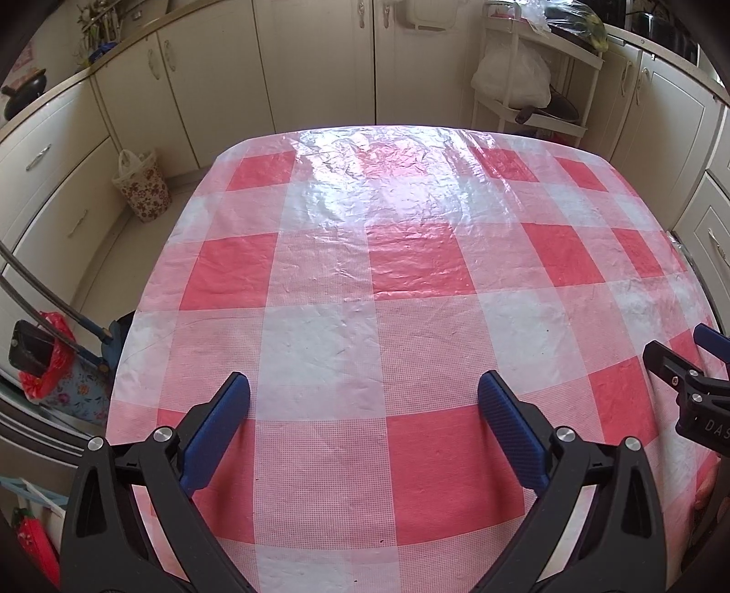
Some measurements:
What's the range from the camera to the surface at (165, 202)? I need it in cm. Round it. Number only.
92

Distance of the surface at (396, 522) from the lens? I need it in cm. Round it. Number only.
8

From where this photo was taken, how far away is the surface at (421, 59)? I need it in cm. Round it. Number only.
66

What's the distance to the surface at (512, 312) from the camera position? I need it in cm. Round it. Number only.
13

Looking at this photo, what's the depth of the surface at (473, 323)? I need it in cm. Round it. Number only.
13

